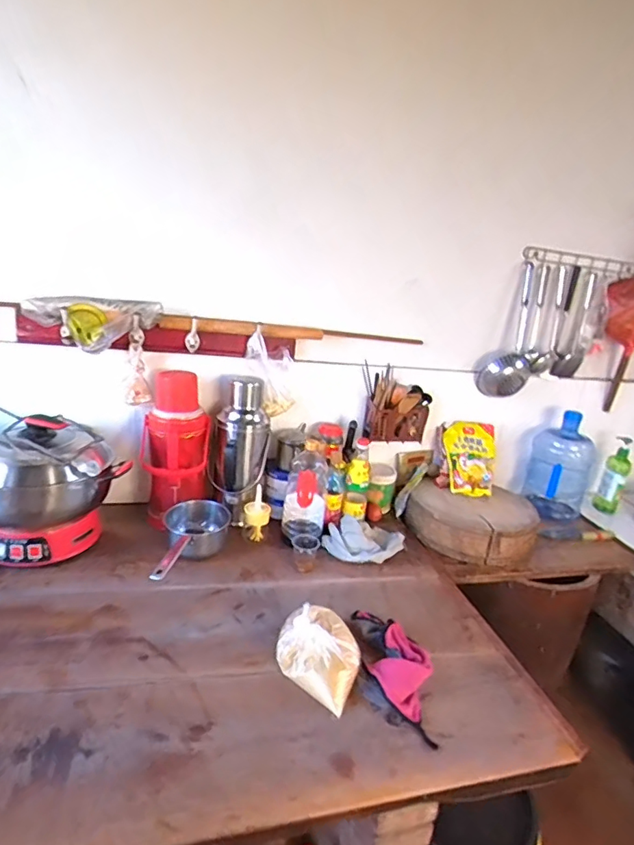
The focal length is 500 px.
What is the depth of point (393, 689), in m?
0.95
